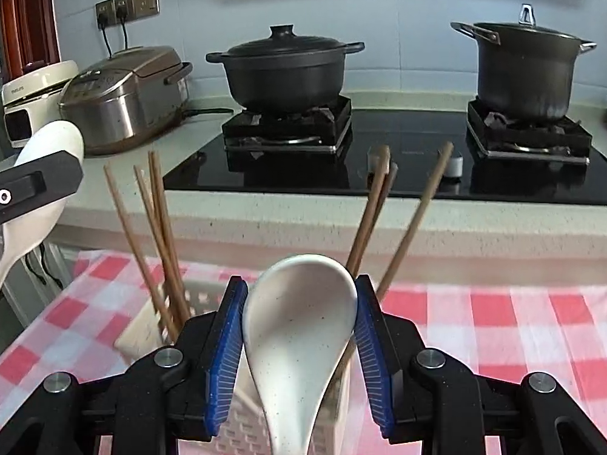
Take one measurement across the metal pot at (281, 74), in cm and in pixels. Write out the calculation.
Actual size ≈ 25.7 cm
Edge pixels: (229, 86), (364, 46)
Size in pixels = √((364 − 229)² + (86 − 46)²) = 141 px
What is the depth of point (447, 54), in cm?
84.3
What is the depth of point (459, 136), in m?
0.671
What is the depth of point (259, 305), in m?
0.114
